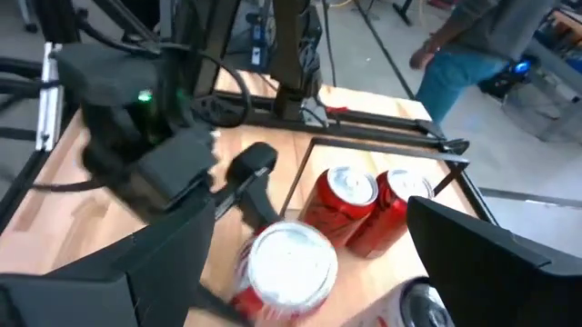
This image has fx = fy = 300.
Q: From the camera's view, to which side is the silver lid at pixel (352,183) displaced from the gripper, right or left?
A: right
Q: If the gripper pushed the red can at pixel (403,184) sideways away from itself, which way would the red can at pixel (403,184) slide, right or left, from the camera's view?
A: right
